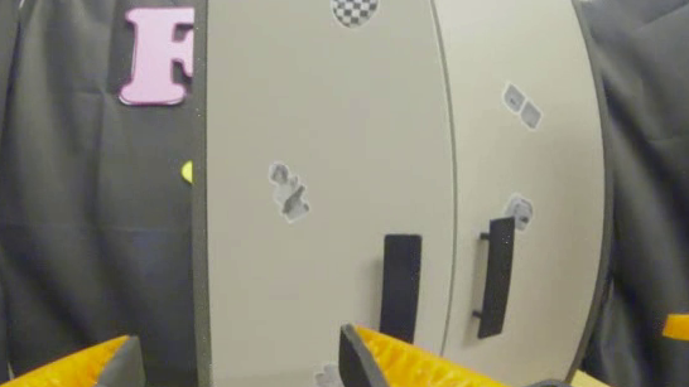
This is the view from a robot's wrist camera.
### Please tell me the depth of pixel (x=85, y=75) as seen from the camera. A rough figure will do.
about 32in

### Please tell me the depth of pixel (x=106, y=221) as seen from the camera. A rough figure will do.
about 32in

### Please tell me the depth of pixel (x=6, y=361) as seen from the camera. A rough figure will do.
about 26in

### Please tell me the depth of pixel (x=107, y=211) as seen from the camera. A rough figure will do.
about 32in

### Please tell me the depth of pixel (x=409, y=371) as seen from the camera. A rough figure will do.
about 5in

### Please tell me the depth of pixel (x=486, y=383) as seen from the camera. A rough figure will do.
about 4in

